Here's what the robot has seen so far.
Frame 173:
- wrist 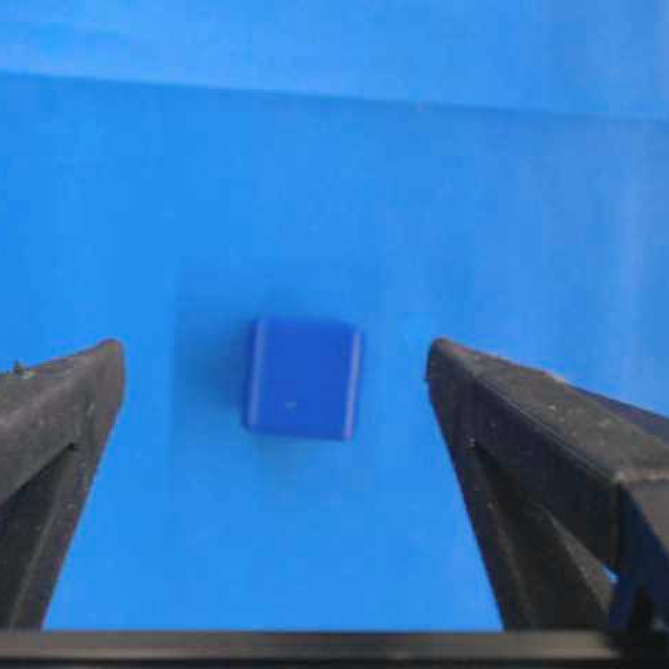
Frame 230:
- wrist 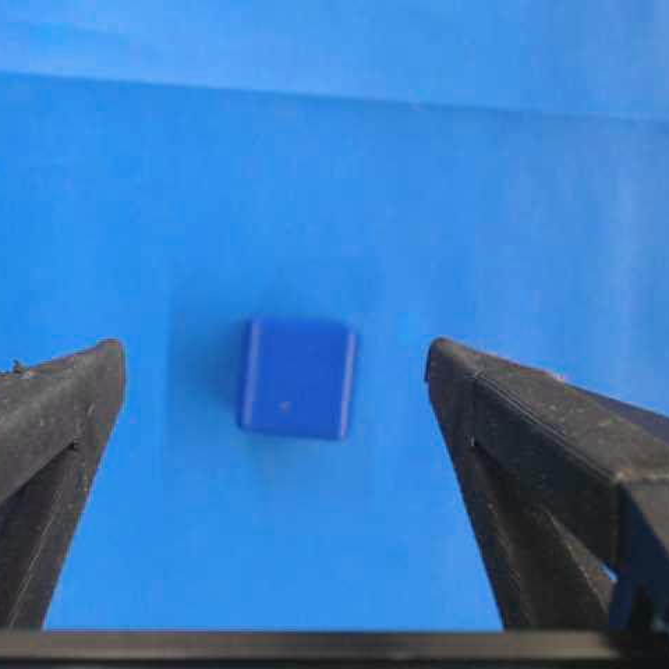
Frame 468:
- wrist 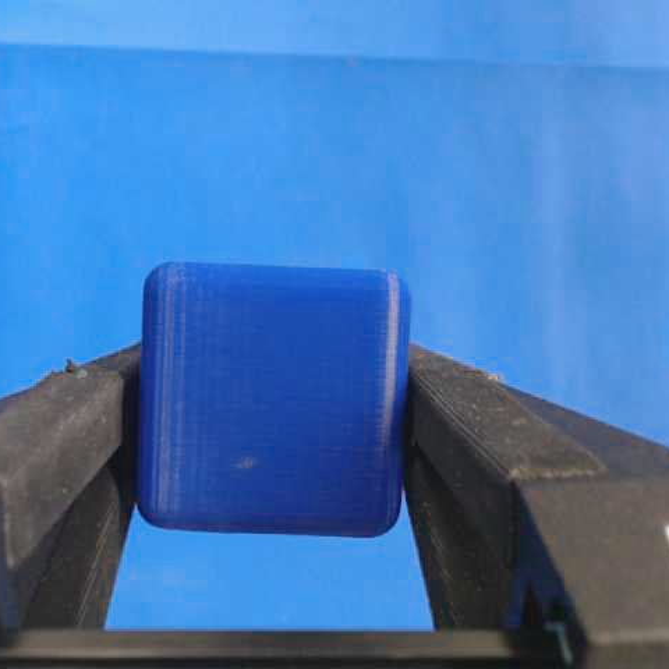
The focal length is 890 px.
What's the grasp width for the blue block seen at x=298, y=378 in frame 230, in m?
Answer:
~0.040 m
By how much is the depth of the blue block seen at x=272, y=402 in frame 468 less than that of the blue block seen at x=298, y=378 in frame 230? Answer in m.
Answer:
0.174 m
